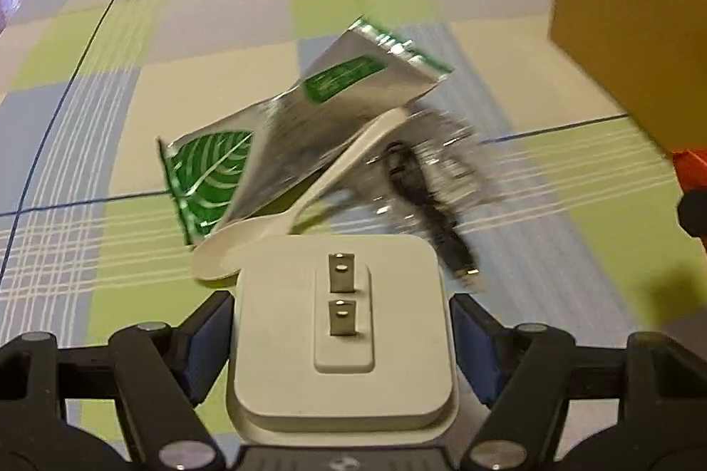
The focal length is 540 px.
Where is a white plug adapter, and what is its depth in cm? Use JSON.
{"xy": [339, 345], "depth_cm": 11.9}
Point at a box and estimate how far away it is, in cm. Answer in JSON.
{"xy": [695, 28], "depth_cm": 27.5}
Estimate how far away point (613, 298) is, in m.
0.258
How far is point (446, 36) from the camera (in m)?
0.465
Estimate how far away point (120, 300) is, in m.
0.272
